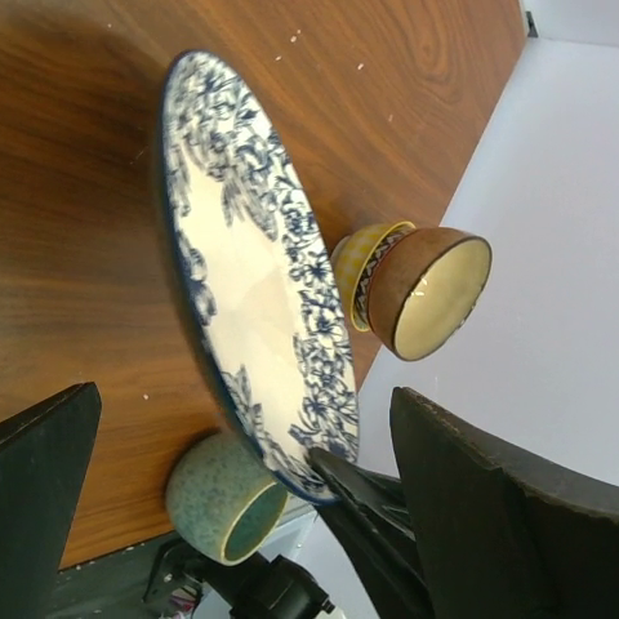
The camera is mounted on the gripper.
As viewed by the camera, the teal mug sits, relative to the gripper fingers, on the left.
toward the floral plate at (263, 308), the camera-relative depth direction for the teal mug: closer
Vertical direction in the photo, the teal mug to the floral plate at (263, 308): up.
